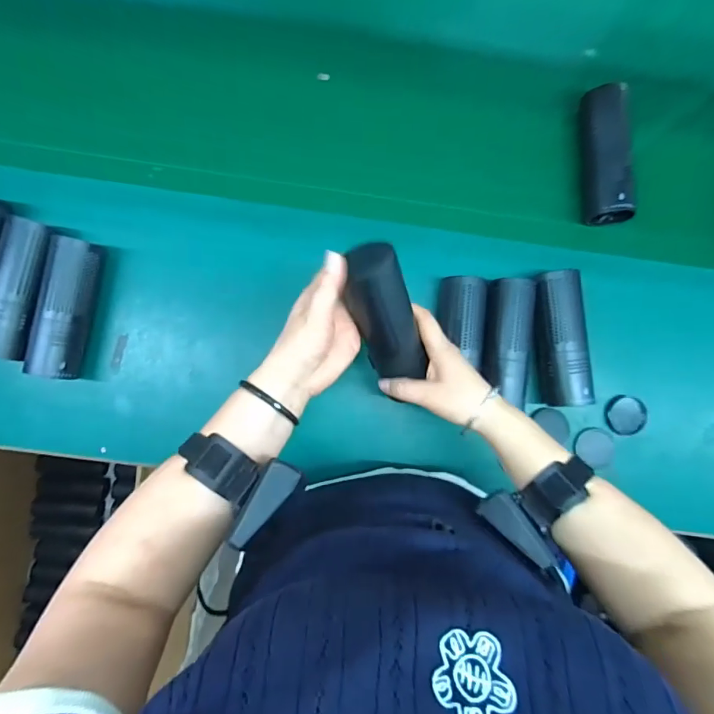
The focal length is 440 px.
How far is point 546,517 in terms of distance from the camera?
36.9cm

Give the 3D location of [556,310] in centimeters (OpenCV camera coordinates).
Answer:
(23.7, -5.5, 52.4)

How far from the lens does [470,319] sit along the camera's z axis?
522 millimetres

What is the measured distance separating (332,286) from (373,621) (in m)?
0.233

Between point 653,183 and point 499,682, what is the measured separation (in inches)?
50.87

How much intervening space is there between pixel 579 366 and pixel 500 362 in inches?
3.64

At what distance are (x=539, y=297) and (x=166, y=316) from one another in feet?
1.509

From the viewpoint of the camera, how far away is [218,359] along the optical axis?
0.563 meters

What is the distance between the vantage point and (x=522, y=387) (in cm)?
52.3

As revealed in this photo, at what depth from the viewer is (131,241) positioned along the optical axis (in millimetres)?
559

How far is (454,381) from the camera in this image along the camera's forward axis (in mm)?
416

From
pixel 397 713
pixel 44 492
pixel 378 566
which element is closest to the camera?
pixel 397 713

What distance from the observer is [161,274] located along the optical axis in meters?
0.556

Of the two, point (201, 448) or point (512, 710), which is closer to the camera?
point (512, 710)

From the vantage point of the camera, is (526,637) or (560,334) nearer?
(526,637)

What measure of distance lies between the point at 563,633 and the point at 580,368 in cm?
37.6

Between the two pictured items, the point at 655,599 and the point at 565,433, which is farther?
the point at 565,433

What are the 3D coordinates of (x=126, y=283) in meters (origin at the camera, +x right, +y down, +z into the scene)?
(-0.290, -0.093, 0.558)

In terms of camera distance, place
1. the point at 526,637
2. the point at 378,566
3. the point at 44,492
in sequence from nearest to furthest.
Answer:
the point at 526,637 → the point at 378,566 → the point at 44,492

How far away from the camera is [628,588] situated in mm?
323

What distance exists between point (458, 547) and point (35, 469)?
125.8cm

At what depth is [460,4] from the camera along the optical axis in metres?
0.875

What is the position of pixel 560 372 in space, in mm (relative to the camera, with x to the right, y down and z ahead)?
(241, 18, 523)
